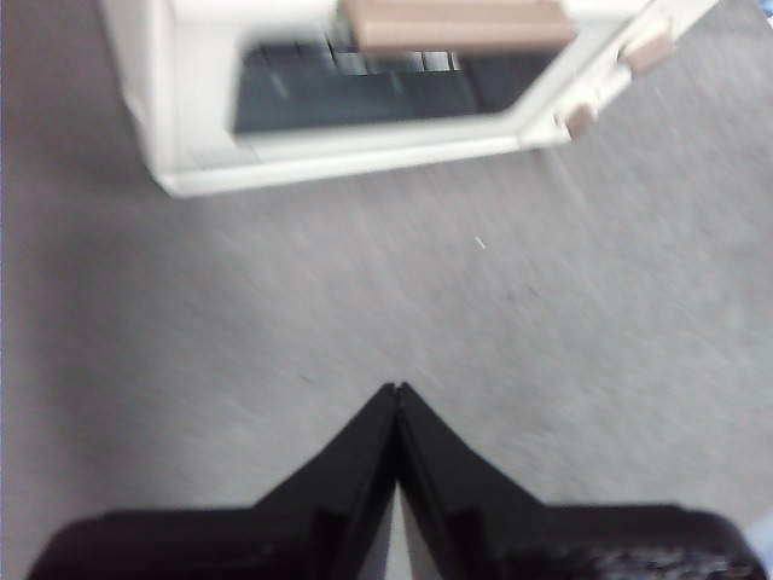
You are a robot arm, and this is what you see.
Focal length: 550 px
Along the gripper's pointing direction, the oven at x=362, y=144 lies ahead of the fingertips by 11.6 in.
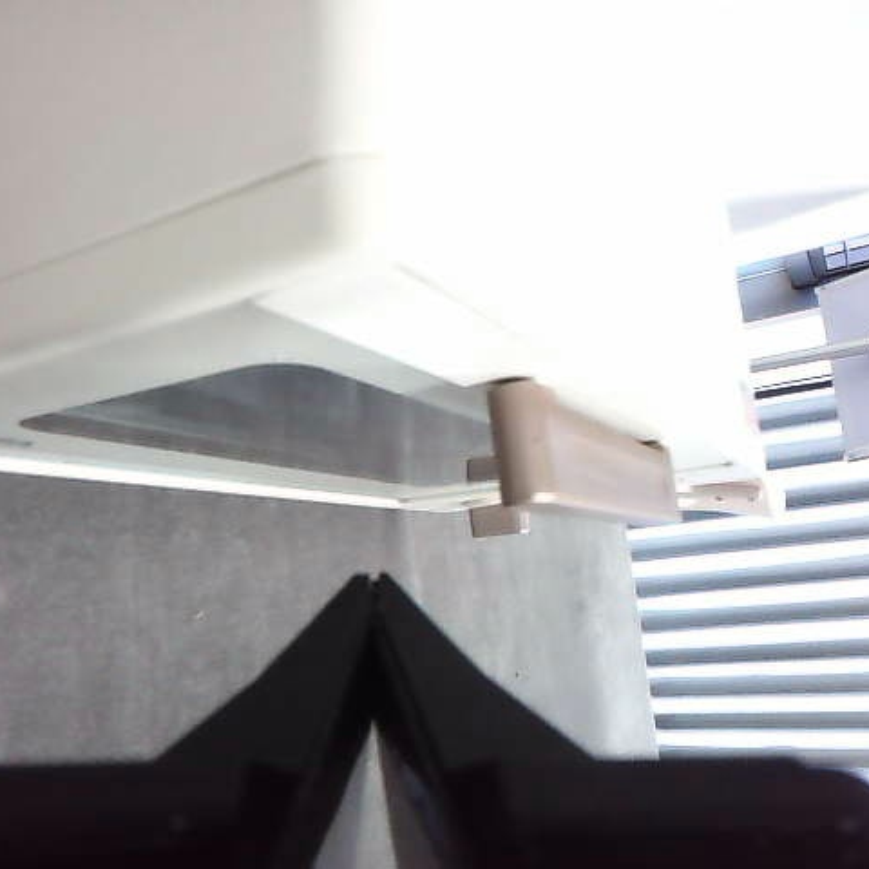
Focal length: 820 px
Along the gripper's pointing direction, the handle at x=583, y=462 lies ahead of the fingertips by 2.8 in.
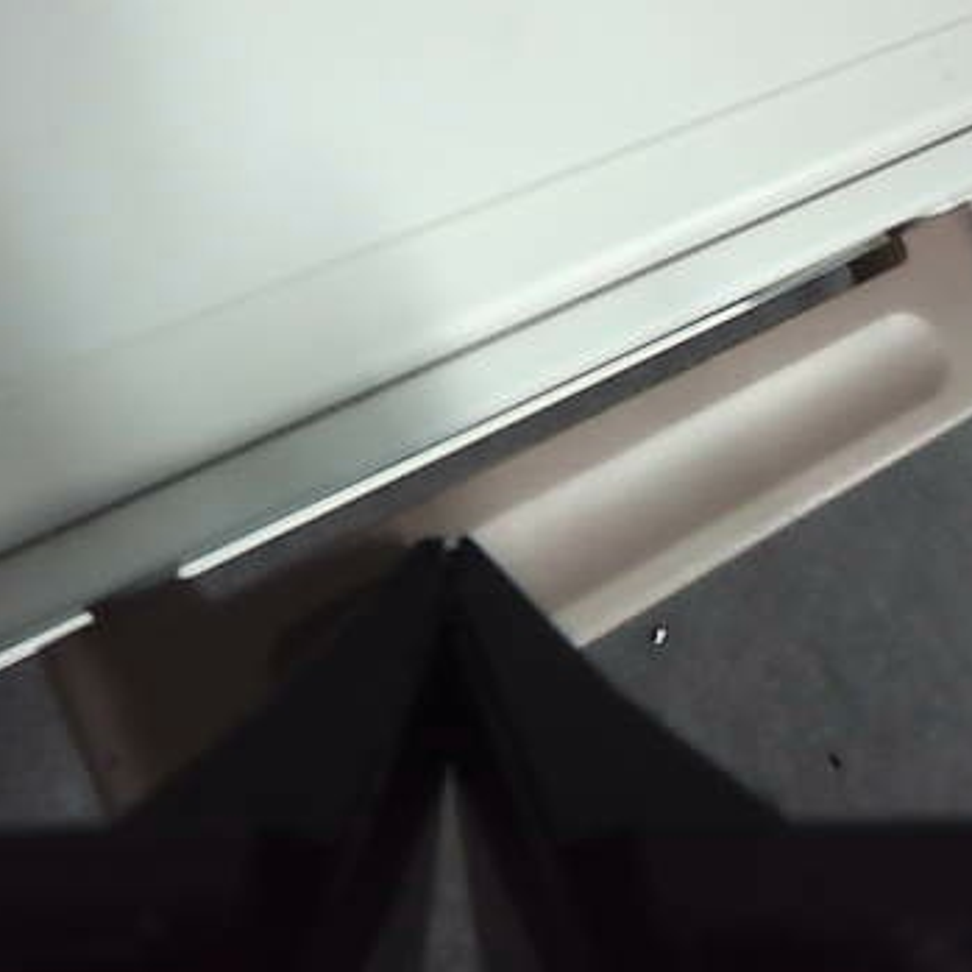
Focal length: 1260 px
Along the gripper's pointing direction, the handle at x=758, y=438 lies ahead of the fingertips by 1.3 in.
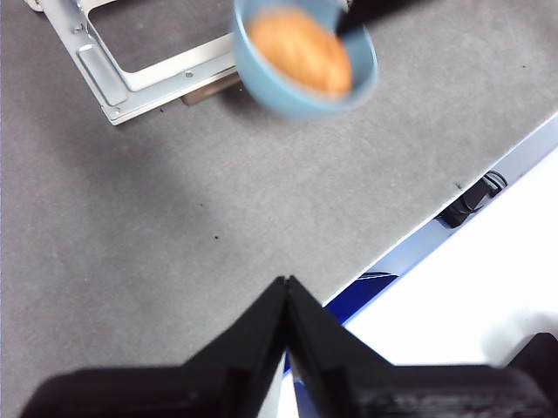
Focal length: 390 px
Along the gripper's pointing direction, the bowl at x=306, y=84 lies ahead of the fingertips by 8.9 in.
